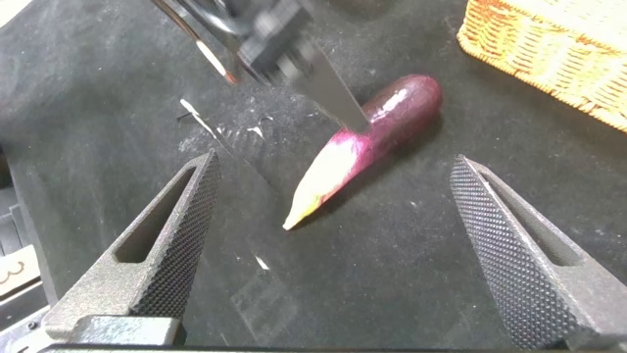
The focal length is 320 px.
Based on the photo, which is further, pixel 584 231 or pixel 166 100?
pixel 166 100

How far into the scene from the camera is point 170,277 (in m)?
0.088

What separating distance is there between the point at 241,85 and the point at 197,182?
0.896 feet

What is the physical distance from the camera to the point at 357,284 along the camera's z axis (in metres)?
0.248

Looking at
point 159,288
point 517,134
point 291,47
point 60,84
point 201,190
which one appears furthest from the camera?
point 60,84

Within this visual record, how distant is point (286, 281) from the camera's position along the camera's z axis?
0.265m

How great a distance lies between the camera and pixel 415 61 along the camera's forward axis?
1.010 ft

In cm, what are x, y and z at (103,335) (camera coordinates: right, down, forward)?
(-4.3, 3.2, 6.5)

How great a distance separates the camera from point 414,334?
0.225 metres

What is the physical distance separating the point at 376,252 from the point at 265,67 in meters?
0.162

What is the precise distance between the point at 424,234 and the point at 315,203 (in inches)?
3.51

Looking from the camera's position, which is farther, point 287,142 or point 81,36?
point 81,36

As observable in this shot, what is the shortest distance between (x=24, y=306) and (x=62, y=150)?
0.621 feet

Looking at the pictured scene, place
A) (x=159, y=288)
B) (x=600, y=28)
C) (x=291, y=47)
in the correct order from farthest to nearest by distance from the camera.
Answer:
(x=600, y=28), (x=291, y=47), (x=159, y=288)

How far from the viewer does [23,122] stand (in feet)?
1.487

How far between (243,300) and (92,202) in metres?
0.224

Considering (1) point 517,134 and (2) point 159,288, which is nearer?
(2) point 159,288

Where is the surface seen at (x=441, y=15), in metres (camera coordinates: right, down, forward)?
(0.131, -0.166, 0.319)

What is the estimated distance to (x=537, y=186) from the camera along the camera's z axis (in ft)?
0.777

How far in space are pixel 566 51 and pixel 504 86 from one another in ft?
0.172

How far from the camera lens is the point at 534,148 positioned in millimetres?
247

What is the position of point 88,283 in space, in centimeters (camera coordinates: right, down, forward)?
(-5.4, 2.5, 7.7)

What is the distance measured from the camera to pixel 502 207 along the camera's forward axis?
9.9 centimetres
